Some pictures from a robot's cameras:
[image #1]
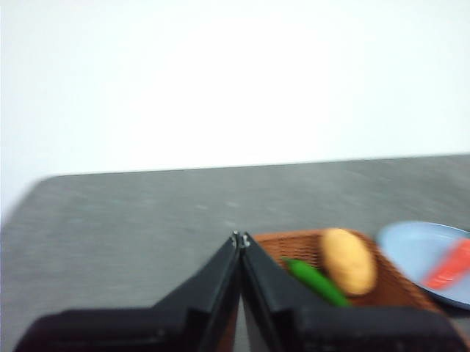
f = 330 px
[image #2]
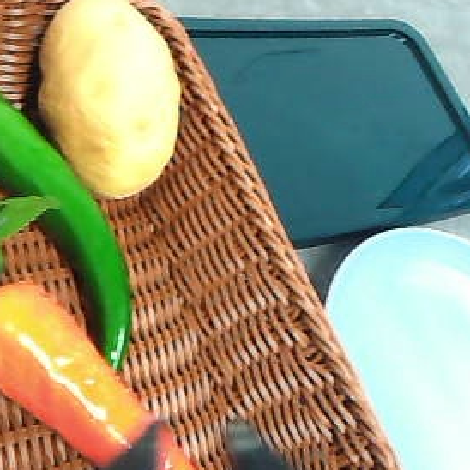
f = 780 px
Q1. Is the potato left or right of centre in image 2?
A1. left

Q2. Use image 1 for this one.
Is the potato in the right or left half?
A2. right

